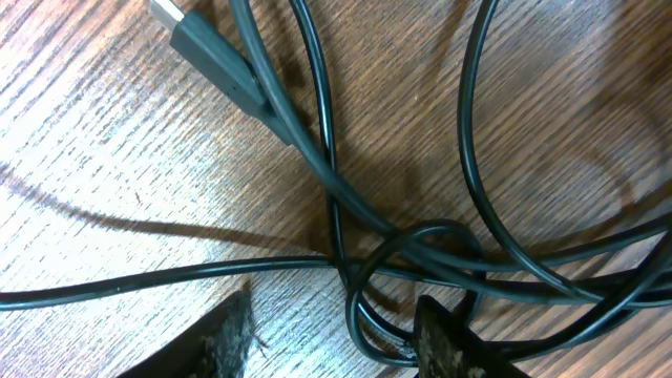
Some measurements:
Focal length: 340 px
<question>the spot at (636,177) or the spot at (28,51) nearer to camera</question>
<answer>The spot at (28,51) is the nearer one.</answer>
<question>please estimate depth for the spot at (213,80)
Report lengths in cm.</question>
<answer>Roughly 8 centimeters.</answer>
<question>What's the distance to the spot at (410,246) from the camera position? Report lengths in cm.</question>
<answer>That's 9 centimeters.</answer>
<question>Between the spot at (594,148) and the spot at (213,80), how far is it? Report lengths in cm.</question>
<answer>I get 11 centimeters.</answer>
